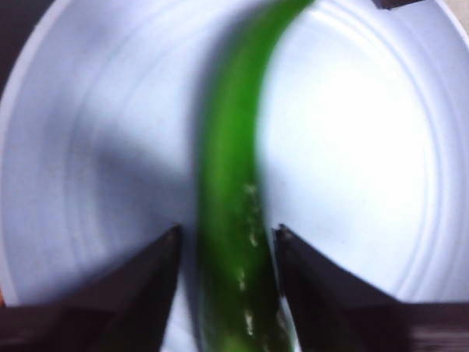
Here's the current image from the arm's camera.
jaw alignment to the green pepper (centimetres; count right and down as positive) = (+0.4, +2.0)
